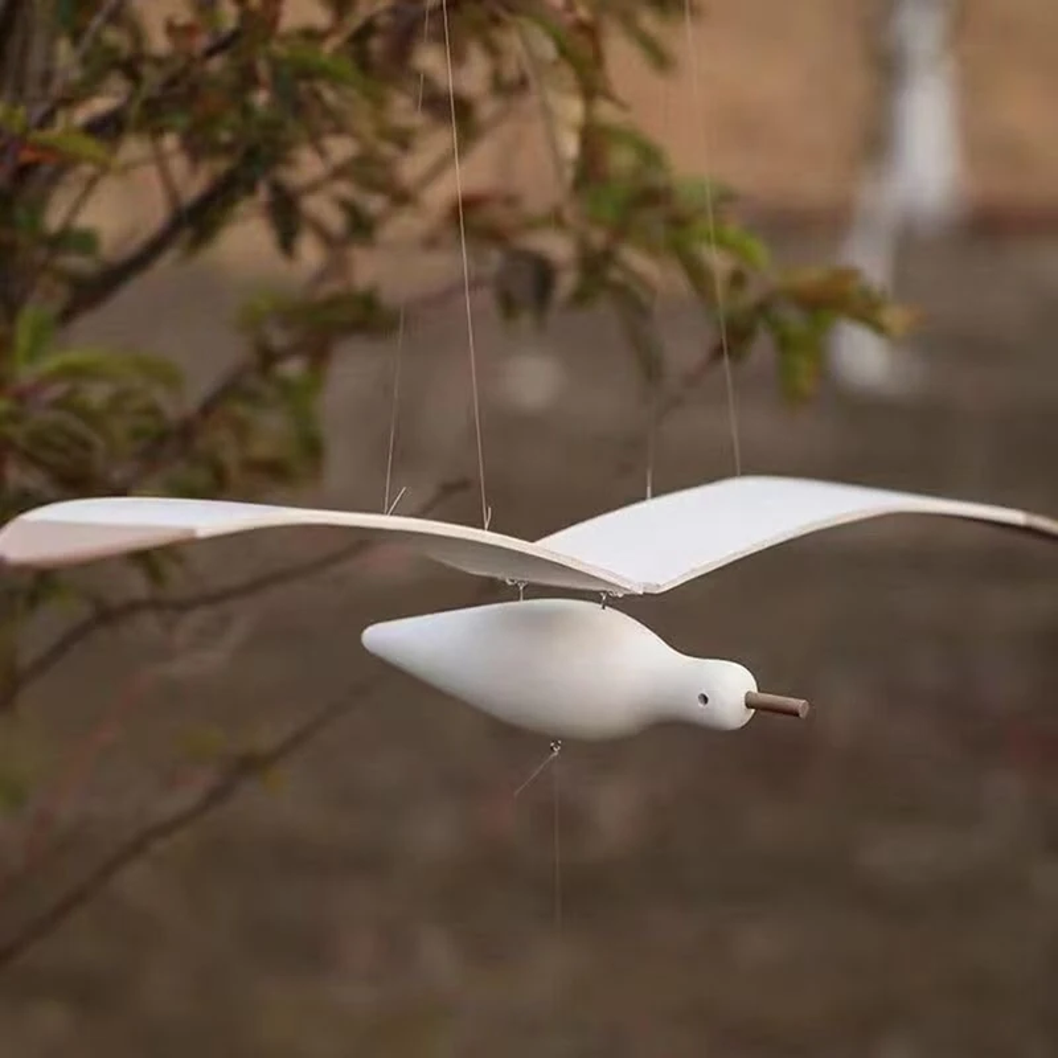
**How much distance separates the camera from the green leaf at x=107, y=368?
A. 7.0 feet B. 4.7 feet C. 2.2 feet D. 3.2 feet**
B

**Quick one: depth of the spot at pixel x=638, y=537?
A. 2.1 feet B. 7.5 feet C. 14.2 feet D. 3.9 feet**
D

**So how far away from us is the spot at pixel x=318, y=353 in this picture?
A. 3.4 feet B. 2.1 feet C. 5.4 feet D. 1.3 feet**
C

